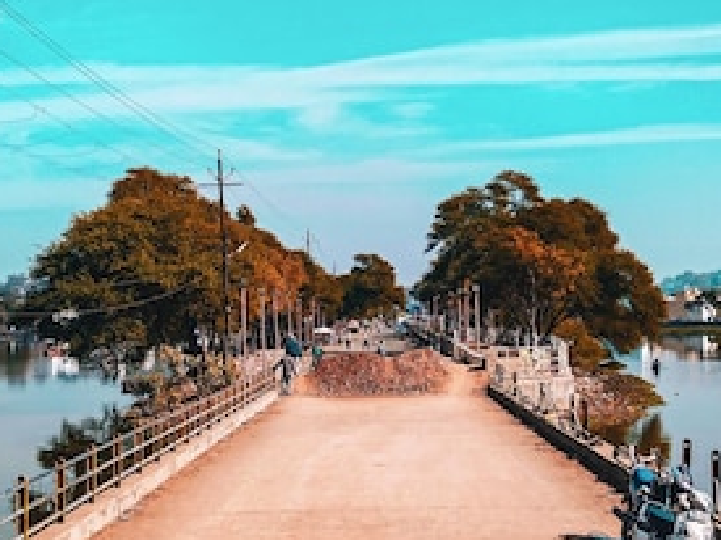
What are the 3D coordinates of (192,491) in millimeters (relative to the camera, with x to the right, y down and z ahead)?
(-3008, 3980, 21934)

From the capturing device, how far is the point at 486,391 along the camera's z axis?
161 feet

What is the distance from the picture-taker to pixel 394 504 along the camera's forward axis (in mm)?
19741

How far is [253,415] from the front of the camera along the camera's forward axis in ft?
128

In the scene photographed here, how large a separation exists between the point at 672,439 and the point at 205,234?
2742cm

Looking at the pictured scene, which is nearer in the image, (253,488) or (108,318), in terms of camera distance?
(253,488)

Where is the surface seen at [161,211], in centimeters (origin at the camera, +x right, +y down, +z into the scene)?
(-1059, -311, 6490)

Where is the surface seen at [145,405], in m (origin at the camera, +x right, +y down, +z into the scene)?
(-10.57, 6.66, 60.13)

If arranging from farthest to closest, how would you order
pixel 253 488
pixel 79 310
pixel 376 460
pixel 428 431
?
1. pixel 79 310
2. pixel 428 431
3. pixel 376 460
4. pixel 253 488

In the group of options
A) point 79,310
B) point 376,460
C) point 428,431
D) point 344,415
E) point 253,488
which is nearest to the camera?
point 253,488

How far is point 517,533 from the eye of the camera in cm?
1679

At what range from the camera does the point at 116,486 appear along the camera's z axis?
19840 millimetres

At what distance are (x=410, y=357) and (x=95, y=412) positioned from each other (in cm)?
2739

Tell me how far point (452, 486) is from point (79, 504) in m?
7.05

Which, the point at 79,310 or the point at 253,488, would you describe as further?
the point at 79,310

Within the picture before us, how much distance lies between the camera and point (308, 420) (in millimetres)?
37841

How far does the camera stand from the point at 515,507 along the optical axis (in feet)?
62.7

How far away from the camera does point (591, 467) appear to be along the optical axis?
2347 centimetres

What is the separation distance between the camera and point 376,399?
46.4 meters

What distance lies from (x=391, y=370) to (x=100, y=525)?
1361 inches

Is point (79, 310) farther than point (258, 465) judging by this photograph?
Yes

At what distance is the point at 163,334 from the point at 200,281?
3.85 m

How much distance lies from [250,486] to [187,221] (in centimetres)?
4422
